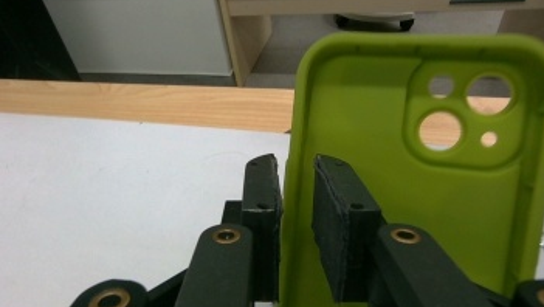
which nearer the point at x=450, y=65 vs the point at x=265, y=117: point at x=450, y=65
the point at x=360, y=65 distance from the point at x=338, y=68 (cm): 0.7
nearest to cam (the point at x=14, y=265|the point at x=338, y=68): point at x=338, y=68
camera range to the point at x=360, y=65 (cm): 11.4
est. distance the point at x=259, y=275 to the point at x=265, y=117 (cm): 25.5
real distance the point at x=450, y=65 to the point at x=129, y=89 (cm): 37.3
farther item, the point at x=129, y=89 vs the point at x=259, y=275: point at x=129, y=89
